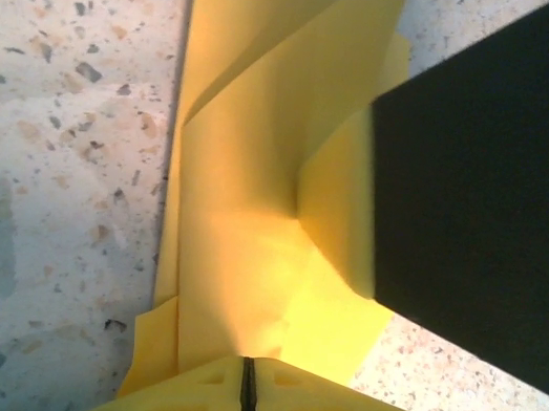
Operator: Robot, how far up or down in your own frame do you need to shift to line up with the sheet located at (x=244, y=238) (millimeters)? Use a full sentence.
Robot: In the eye-in-hand camera, the up/down gap between the gripper's aim and the sheet located at (x=244, y=238) is 24 mm up.
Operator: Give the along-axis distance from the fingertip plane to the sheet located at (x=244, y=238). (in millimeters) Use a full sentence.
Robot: Looking down the gripper's axis, the fingertips are behind the sheet located at (x=244, y=238) by 22 mm.
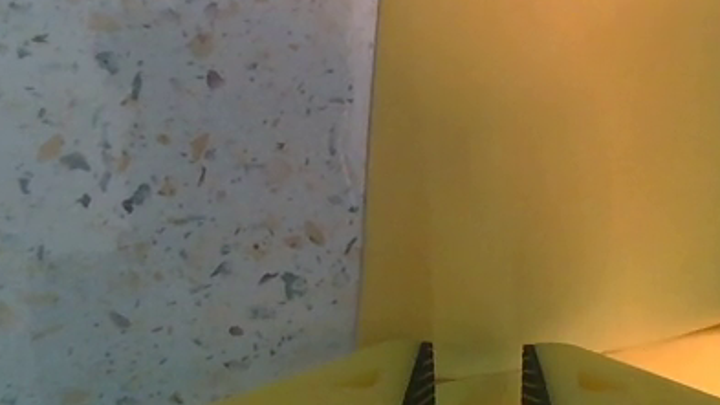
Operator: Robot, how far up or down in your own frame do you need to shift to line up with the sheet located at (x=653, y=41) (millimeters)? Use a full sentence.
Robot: In the eye-in-hand camera, the up/down gap between the gripper's aim and the sheet located at (x=653, y=41) is 33 mm up.
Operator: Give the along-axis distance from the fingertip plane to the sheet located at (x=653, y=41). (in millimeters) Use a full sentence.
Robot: Looking down the gripper's axis, the fingertips are behind the sheet located at (x=653, y=41) by 35 mm.
